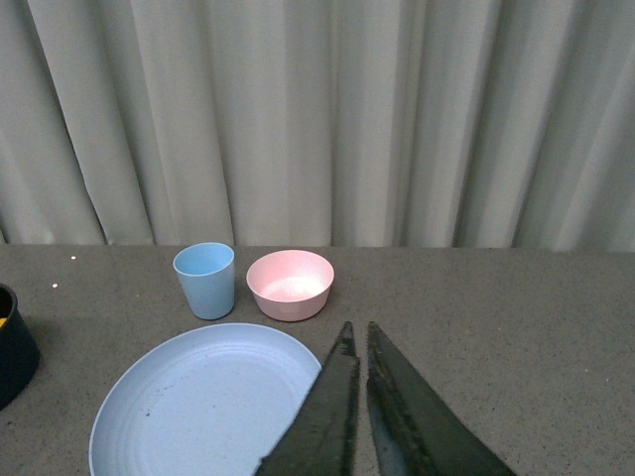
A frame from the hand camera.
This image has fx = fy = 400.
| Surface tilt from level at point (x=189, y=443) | 2° |
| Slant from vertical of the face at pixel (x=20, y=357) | 4° |
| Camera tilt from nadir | 60° |
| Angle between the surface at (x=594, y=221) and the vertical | 3° |
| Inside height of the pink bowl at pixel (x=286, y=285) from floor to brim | 0.043m |
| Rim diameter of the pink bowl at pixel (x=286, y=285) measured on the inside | 0.120m |
